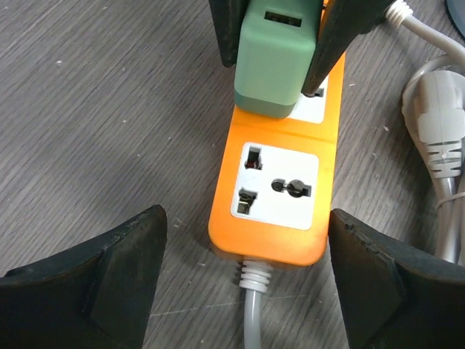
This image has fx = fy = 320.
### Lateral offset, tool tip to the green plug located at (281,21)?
1.2 cm right.

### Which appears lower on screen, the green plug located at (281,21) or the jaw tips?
The jaw tips.

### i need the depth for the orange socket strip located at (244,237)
12.3 cm.

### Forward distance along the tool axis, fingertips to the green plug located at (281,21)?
2.2 cm.

